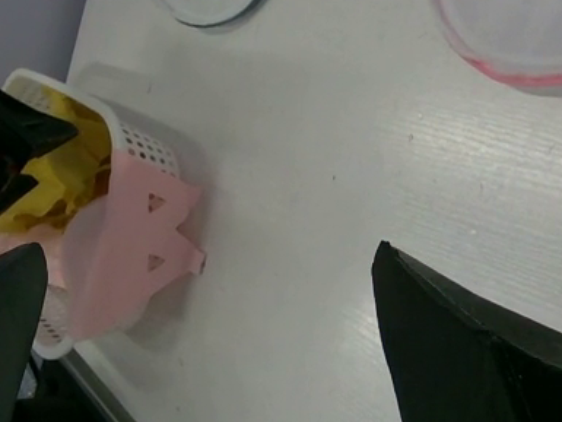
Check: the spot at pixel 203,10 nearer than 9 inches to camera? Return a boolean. false
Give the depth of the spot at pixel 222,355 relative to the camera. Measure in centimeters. The camera is 46.9 centimeters from the spot at pixel 222,355.
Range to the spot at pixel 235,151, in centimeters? I'd estimate 48.7 centimeters.
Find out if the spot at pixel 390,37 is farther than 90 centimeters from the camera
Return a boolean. false
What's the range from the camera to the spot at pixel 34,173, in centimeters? Roughly 61.2 centimeters.
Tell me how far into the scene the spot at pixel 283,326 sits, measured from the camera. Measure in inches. The depth is 16.8 inches.
